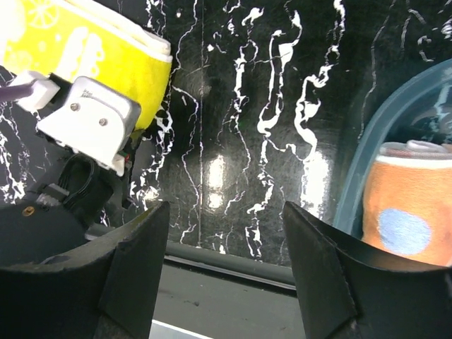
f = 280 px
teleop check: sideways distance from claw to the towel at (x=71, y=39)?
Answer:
left: 18 centimetres
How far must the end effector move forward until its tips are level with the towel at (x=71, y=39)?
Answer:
25 centimetres
